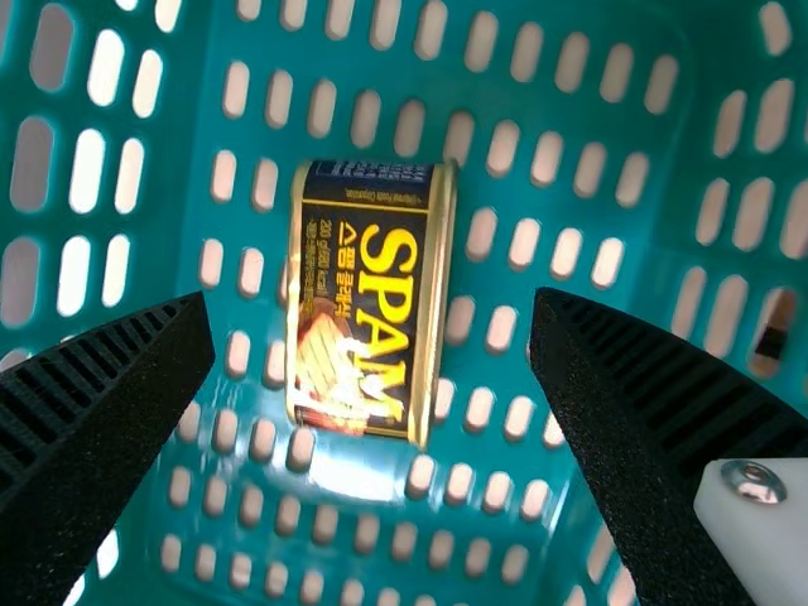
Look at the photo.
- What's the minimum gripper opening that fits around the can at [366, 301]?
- About 5.1 cm.
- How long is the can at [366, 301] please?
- About 9.3 cm.
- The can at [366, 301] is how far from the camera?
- About 16.0 cm.
